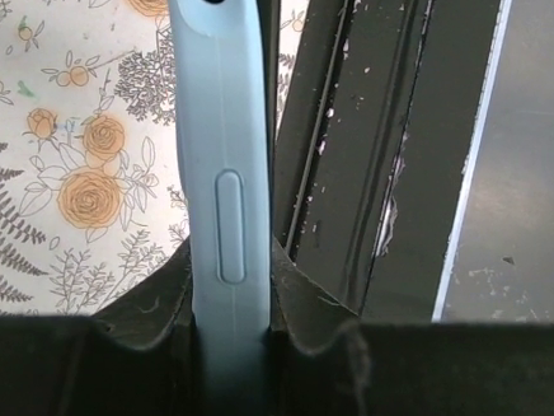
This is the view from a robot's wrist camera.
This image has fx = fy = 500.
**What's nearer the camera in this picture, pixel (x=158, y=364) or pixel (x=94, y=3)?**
pixel (x=158, y=364)

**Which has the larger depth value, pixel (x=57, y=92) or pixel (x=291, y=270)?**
pixel (x=57, y=92)

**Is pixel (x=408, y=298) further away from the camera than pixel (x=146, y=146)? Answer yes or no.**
yes

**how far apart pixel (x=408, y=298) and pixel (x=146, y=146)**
224 millimetres

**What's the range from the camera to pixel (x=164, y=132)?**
326 millimetres

